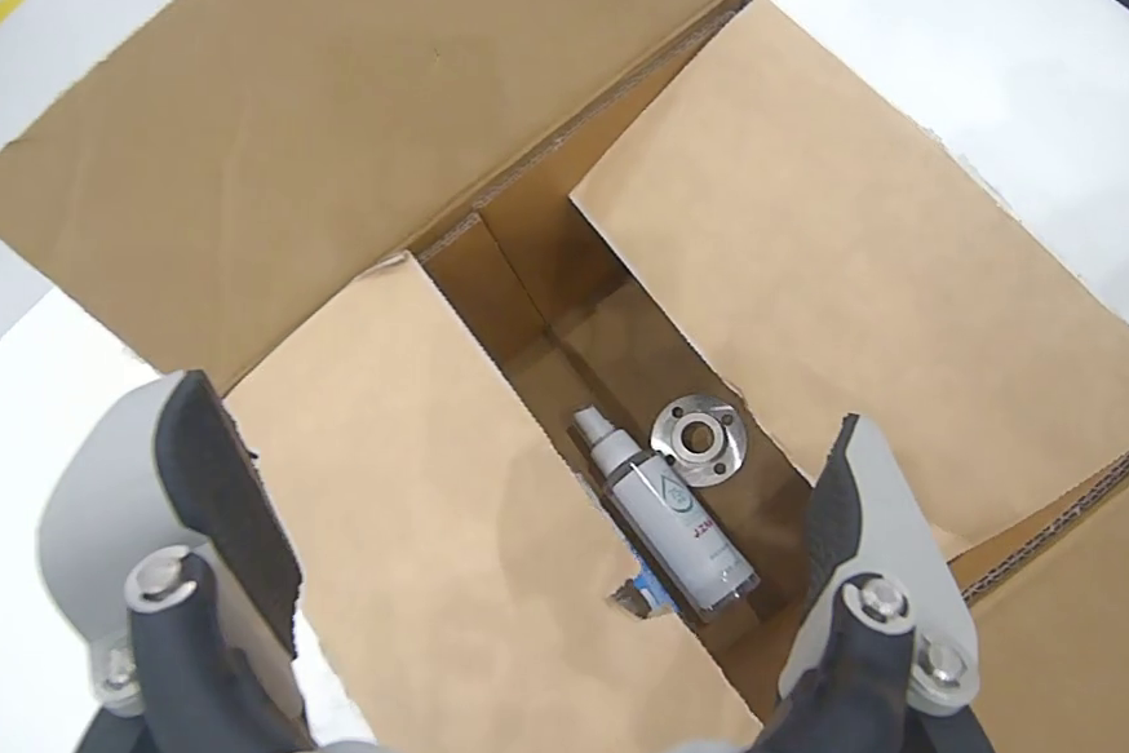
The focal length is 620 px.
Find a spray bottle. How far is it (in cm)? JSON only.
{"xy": [665, 515], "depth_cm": 34.0}
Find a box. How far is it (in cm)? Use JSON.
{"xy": [355, 89], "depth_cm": 23.7}
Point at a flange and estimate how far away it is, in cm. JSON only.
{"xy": [699, 438], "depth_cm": 37.0}
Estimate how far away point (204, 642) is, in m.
0.07
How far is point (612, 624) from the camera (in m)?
0.21
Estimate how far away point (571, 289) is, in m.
0.38
